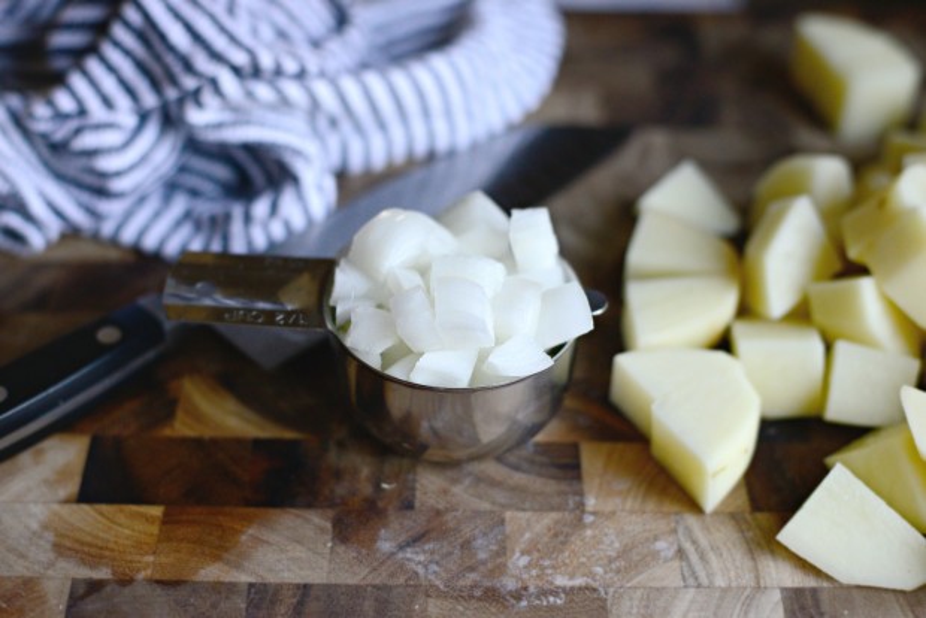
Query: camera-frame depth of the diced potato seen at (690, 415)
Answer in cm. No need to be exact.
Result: 44
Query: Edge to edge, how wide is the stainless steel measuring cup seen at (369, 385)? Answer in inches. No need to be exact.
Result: 3
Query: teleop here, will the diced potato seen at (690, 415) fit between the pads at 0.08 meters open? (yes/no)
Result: yes
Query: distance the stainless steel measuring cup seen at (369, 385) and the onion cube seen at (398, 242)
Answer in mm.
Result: 41
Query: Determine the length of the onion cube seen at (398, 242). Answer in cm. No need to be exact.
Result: 3
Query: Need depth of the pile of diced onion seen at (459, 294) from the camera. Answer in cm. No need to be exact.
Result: 42
